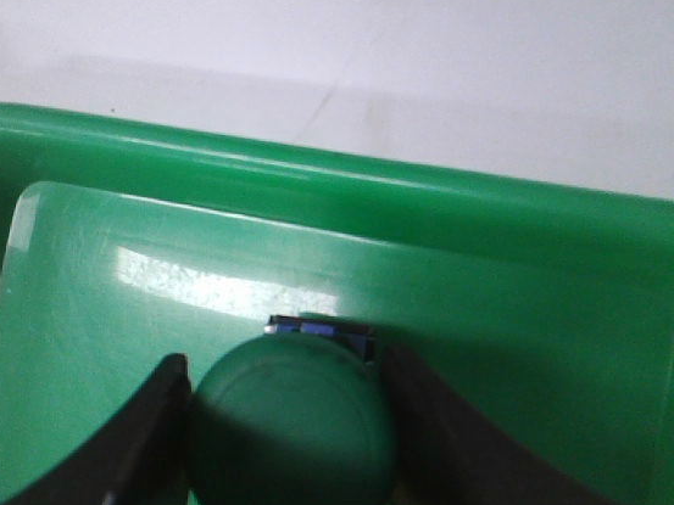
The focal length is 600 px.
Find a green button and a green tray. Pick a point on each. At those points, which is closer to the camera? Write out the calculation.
Green button: pixel (293, 447), depth ~ 9.9 cm
Green tray: pixel (155, 240), depth ~ 20.5 cm
Compare the depths: 9.9 < 20.5
Answer: green button
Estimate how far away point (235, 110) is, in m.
0.205
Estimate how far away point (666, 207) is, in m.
0.151
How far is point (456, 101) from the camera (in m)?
0.190
